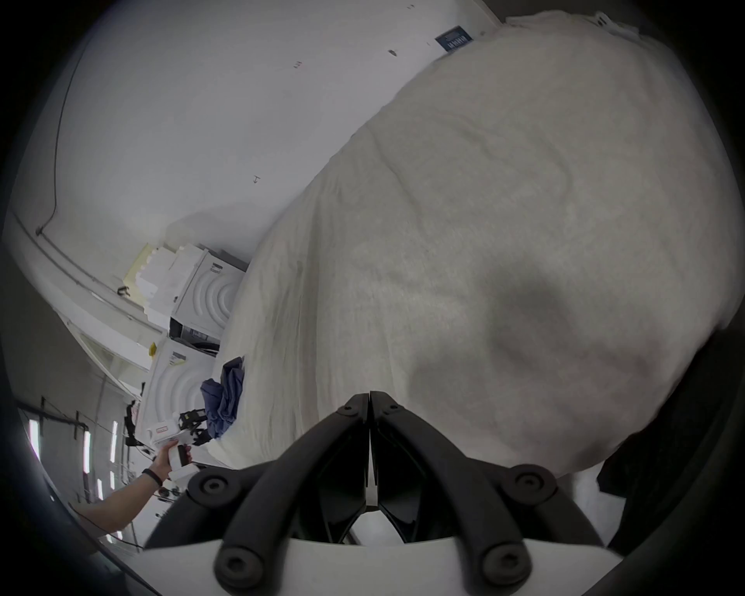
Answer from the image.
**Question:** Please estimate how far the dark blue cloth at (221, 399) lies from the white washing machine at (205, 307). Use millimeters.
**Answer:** 908

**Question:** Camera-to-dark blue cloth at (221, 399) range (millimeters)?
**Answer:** 397

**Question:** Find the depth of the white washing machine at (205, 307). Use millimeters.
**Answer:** 1036

